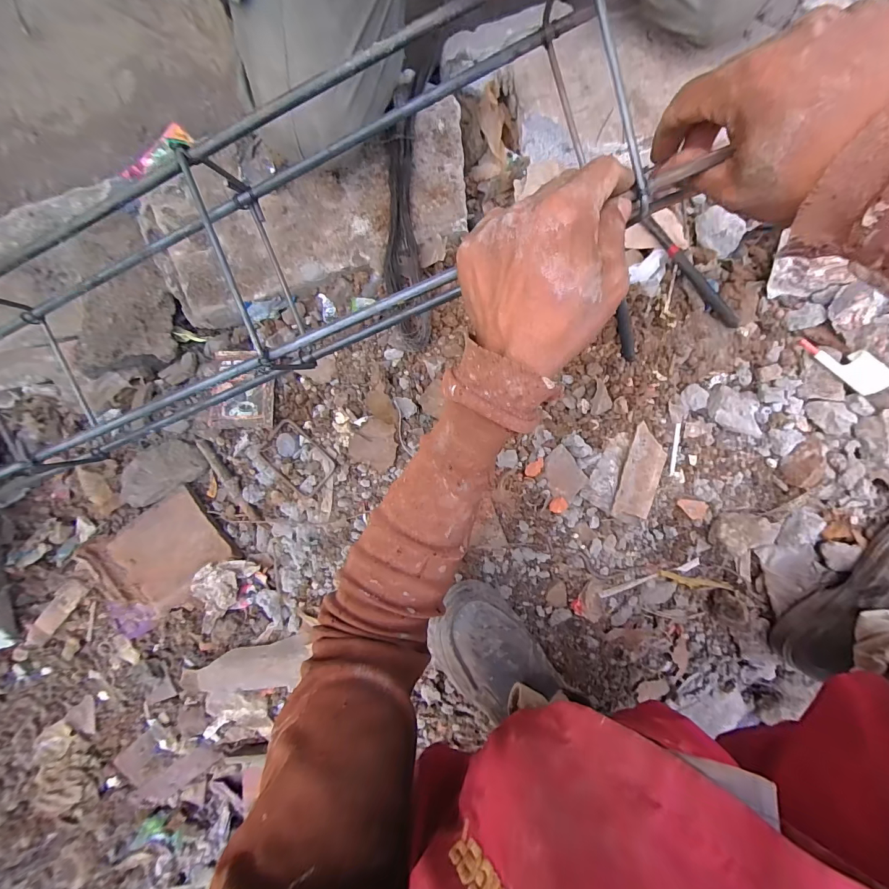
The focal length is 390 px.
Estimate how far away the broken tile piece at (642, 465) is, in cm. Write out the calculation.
Endpoints: (644, 421), (614, 517)
Physical size ≈ 11.8 cm
Apparent size = sqrt((644 - 614)^2 + (517 - 421)^2) = 101 px
Depth = focal length * physical size / apparent size = 390 * 11.8 / 101 = 45.6 cm
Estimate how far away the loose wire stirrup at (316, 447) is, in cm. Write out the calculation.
Endpoints: (272, 428), (332, 481)
Physical size ≈ 9.9 cm
Apparent size = sqrt((332 - 272)^2 + (481 - 428)^2) = 80 px
Depth = focal length * physical size / apparent size = 390 * 9.9 / 80 = 48.3 cm
